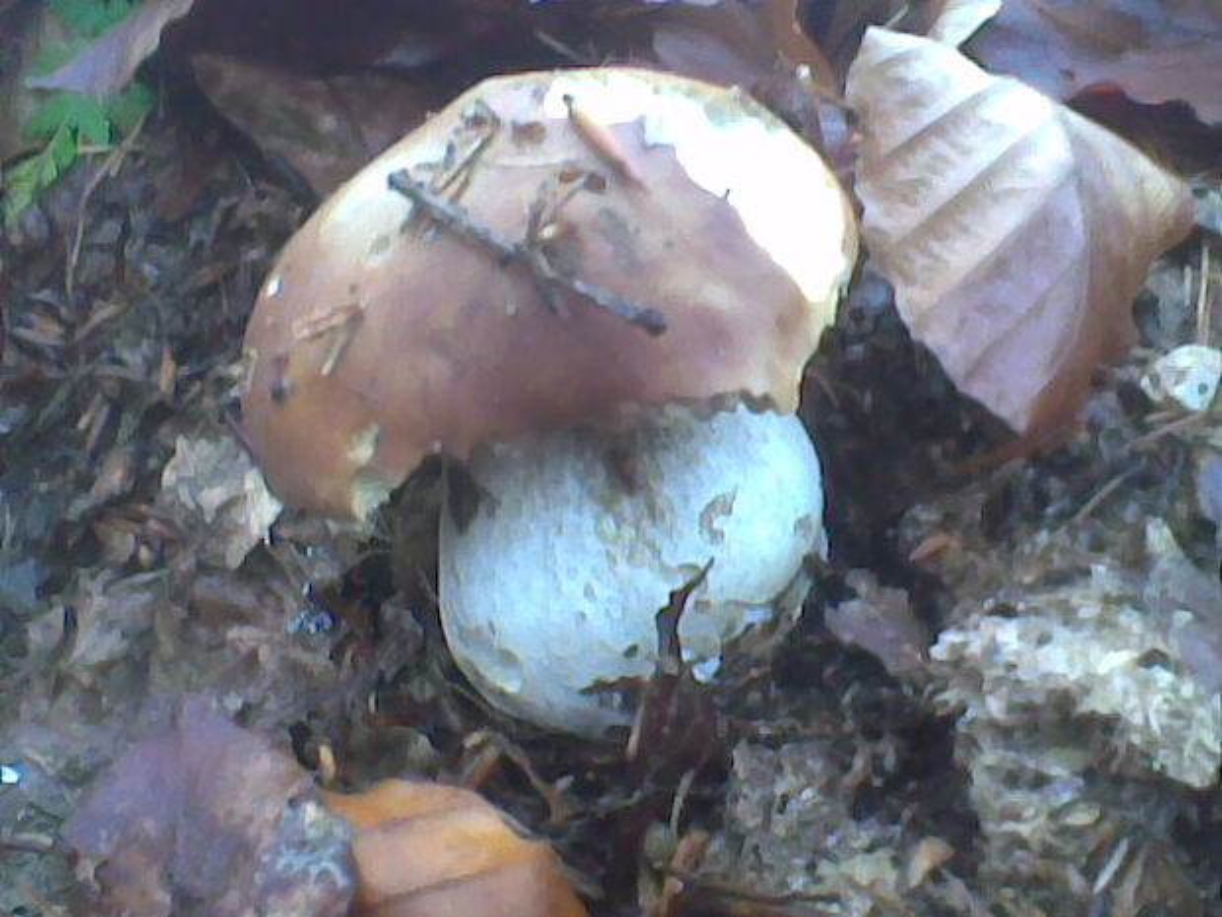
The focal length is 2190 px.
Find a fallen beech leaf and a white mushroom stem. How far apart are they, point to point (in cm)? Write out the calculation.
Fallen beech leaf: pixel (1006, 225), depth ≈ 38.0 cm
White mushroom stem: pixel (625, 555), depth ≈ 38.6 cm
Difference across the image ≈ 8.7 cm
Depth difference = 38.6 − 38.0 = 0.6 cm
Distance = √(difference across the image² + depth difference²) = √(8.7² + 0.6²) = 8.7 cm
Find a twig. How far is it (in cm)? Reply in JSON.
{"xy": [521, 253], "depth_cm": 34.9}
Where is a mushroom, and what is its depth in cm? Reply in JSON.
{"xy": [570, 369], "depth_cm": 34.7}
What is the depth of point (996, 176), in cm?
38.5
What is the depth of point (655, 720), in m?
0.378
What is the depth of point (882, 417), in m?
0.423
